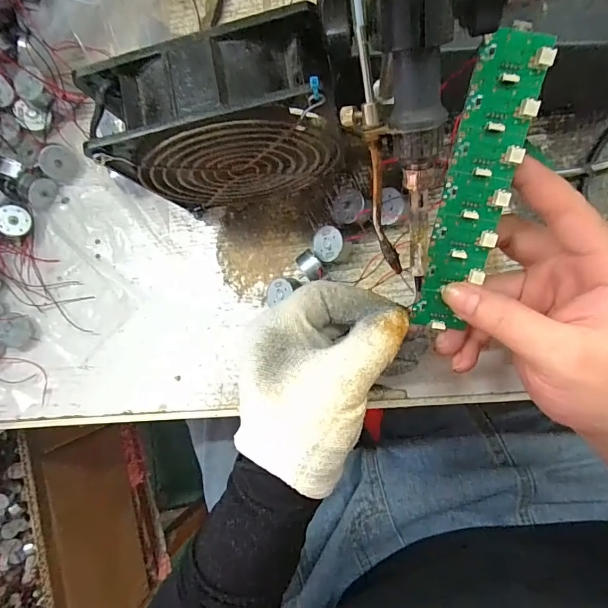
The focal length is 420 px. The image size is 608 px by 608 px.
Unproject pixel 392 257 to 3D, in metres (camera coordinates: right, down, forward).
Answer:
(0.044, -0.023, 0.209)

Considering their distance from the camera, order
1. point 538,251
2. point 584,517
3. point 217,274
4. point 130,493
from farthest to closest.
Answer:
point 130,493 > point 584,517 > point 217,274 > point 538,251

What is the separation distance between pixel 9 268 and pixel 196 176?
0.190 metres

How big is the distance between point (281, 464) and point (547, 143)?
0.262 meters

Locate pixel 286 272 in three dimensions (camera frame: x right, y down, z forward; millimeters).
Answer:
(-13, -23, 303)

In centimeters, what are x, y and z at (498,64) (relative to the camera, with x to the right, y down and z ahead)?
(8.5, -10.5, 18.4)

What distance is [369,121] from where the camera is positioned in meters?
0.178

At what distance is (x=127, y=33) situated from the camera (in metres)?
0.287

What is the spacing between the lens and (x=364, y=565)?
379 mm

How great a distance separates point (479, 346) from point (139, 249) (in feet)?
0.811

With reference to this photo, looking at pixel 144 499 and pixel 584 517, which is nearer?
pixel 584 517

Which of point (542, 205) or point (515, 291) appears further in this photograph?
point (515, 291)

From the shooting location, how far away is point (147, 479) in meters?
0.678

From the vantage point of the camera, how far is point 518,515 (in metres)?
0.366

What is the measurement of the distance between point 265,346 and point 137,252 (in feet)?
0.537

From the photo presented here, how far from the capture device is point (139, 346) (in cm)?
31.7

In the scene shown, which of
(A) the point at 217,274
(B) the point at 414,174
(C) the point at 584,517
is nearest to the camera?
(B) the point at 414,174

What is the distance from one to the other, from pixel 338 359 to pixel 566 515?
1.026 feet

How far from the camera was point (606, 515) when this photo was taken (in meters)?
0.361

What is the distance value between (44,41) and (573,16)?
1.093 ft

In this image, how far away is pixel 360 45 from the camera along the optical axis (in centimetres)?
16.6

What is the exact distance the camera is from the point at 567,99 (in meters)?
0.285

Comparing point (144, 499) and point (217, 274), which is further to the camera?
point (144, 499)
